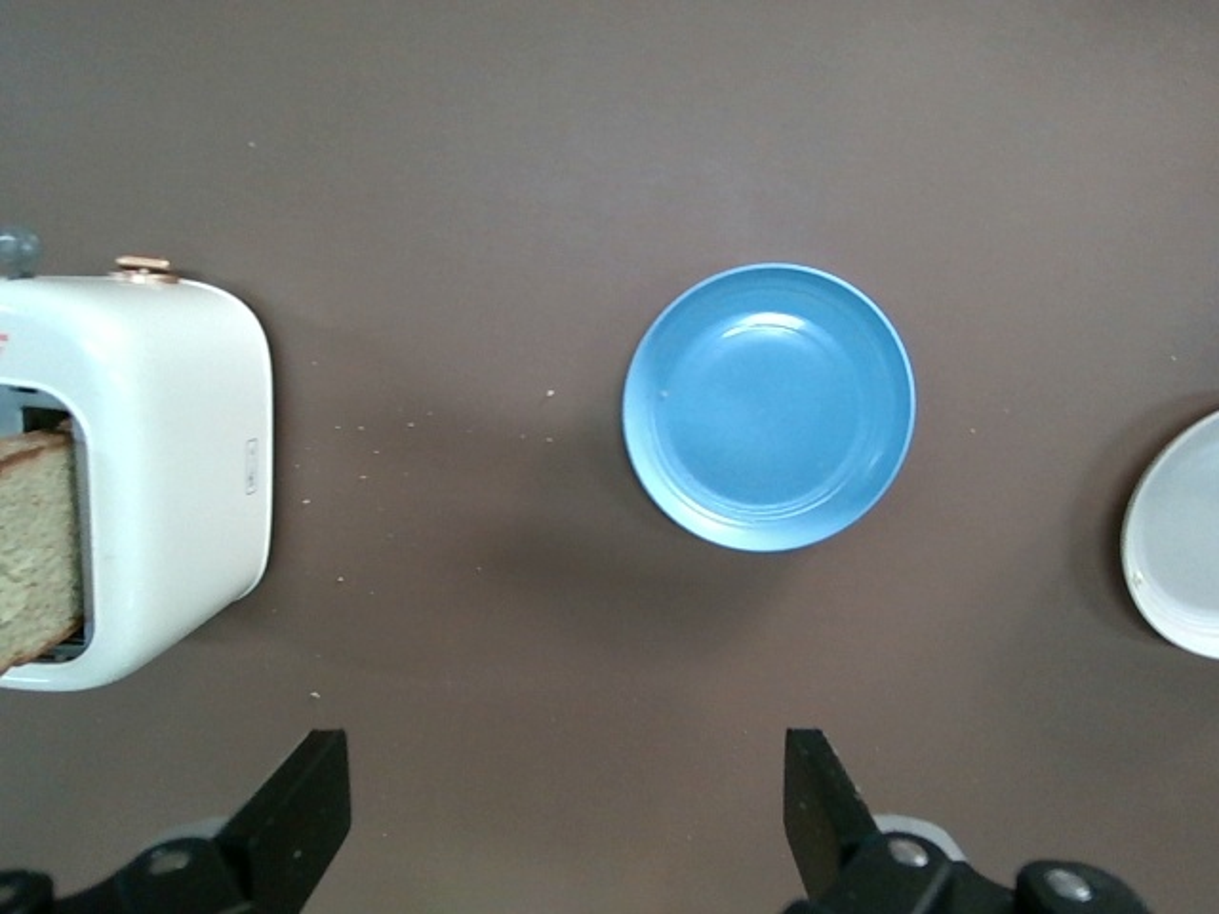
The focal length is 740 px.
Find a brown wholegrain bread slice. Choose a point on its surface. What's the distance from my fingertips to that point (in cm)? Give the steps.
Where the fingertips would meet: pixel (569, 744), depth ≈ 16.4 cm
Brown wholegrain bread slice: pixel (39, 543), depth ≈ 36.4 cm
Forward = object depth - fingertip depth = 36.4 - 16.4 = 20.0 cm
Right of the fingertips ≈ -27.7 cm
Down from the fingertips ≈ -2.3 cm
Straight-line distance = √(forward² + right² + down²) = √(20.0² + (-27.7)² + (-2.3)²) = 34.2 cm
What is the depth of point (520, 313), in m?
0.52
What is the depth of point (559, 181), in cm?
49.6
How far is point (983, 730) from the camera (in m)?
0.58
